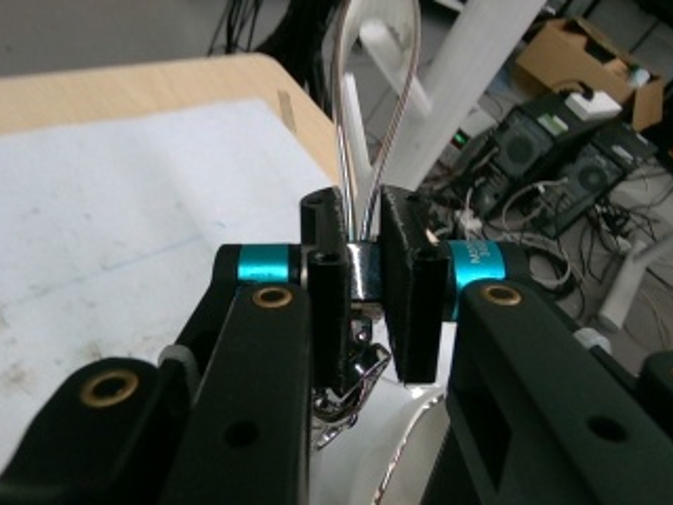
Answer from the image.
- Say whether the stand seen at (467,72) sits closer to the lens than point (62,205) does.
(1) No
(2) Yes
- 2
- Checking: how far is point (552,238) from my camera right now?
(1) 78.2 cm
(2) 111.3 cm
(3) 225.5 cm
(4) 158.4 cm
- 4
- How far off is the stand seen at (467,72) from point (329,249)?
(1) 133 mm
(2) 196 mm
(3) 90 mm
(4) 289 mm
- 3
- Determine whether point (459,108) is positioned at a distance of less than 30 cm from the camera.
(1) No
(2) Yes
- 2
